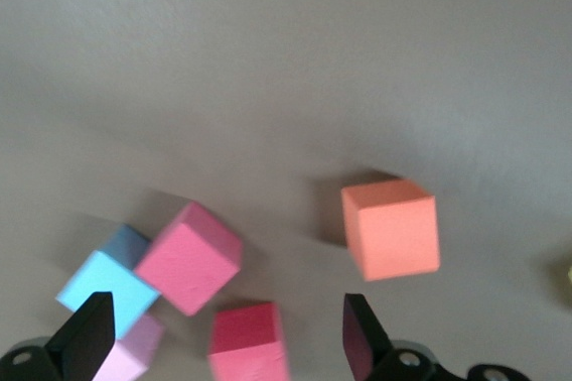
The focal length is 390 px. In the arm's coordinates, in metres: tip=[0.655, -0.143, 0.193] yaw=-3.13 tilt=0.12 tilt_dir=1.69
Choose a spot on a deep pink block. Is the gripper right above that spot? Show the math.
Deep pink block: at (190, 261)
Going straight down, the gripper lands at: (238, 190)
Gap right in the image: about -0.038 m
Gap up in the image: about -0.042 m
Image right, in the arm's axes = (cos(yaw), sin(yaw)) = (cos(-3.13), sin(-3.13)) = (-1.000, -0.012)
Image up, in the arm's axes = (-sin(yaw), cos(yaw)) = (0.012, -1.000)
Move = gap right * image right + gap up * image up = -0.038 * (-1.000, -0.012) + (-0.042) * (0.012, -1.000) = (0.037, 0.042) m
New position = tip + move = (0.655, -0.143) + (0.037, 0.042) = (0.692, -0.101) m
Distance to move = sqrt(0.037^2 + 0.042^2) = 0.056 m
Lined up (within 0.02 m)? 0.056 >= 0.02, so no
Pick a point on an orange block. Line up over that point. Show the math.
Orange block: at (389, 216)
Going straight down, the gripper lands at: (238, 190)
Gap right in the image: about 0.117 m
Gap up in the image: about -0.005 m
Image right, in the arm's axes = (cos(yaw), sin(yaw)) = (cos(-3.13), sin(-3.13)) = (-1.000, -0.012)
Image up, in the arm's axes = (-sin(yaw), cos(yaw)) = (0.012, -1.000)
Move = gap right * image right + gap up * image up = 0.117 * (-1.000, -0.012) + (-0.005) * (0.012, -1.000) = (-0.117, 0.004) m
New position = tip + move = (0.655, -0.143) + (-0.117, 0.004) = (0.538, -0.139) m
Distance to move = sqrt((-0.117)^2 + 0.004^2) = 0.117 m
Already lined up (within 0.02 m)? 0.117 >= 0.02, so no
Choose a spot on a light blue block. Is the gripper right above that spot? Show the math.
Light blue block: at (103, 273)
Going straight down, the gripper lands at: (238, 190)
Gap right in the image: about -0.109 m
Gap up in the image: about -0.051 m
Image right, in the arm's axes = (cos(yaw), sin(yaw)) = (cos(-3.13), sin(-3.13)) = (-1.000, -0.012)
Image up, in the arm's axes = (-sin(yaw), cos(yaw)) = (0.012, -1.000)
Move = gap right * image right + gap up * image up = -0.109 * (-1.000, -0.012) + (-0.051) * (0.012, -1.000) = (0.108, 0.052) m
New position = tip + move = (0.655, -0.143) + (0.108, 0.052) = (0.763, -0.091) m
Distance to move = sqrt(0.108^2 + 0.052^2) = 0.120 m
Lined up (within 0.02 m)? 0.120 >= 0.02, so no
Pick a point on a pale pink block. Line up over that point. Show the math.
Pale pink block: at (132, 354)
Going straight down, the gripper lands at: (238, 190)
Gap right in the image: about -0.095 m
Gap up in the image: about -0.131 m
Image right, in the arm's axes = (cos(yaw), sin(yaw)) = (cos(-3.13), sin(-3.13)) = (-1.000, -0.012)
Image up, in the arm's axes = (-sin(yaw), cos(yaw)) = (0.012, -1.000)
Move = gap right * image right + gap up * image up = -0.095 * (-1.000, -0.012) + (-0.131) * (0.012, -1.000) = (0.093, 0.132) m
New position = tip + move = (0.655, -0.143) + (0.093, 0.132) = (0.748, -0.011) m
Distance to move = sqrt(0.093^2 + 0.132^2) = 0.161 m
Already lined up (within 0.02 m)? 0.161 >= 0.02, so no
